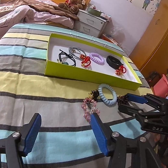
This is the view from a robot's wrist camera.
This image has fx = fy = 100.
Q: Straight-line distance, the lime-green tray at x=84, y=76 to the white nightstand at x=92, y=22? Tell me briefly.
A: The lime-green tray at x=84, y=76 and the white nightstand at x=92, y=22 are 125.2 cm apart.
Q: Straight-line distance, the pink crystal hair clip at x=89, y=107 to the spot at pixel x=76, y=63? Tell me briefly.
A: The pink crystal hair clip at x=89, y=107 and the spot at pixel x=76, y=63 are 12.0 cm apart.
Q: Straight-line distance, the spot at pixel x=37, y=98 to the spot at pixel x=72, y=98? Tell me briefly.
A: The spot at pixel x=37, y=98 and the spot at pixel x=72, y=98 are 6.1 cm apart.
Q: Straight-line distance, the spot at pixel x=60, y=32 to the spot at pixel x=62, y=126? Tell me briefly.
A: The spot at pixel x=60, y=32 and the spot at pixel x=62, y=126 are 36.3 cm apart.
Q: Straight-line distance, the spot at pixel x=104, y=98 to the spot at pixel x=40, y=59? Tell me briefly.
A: The spot at pixel x=104, y=98 and the spot at pixel x=40, y=59 are 16.2 cm apart.
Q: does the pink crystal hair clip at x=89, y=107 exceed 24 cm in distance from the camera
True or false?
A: false
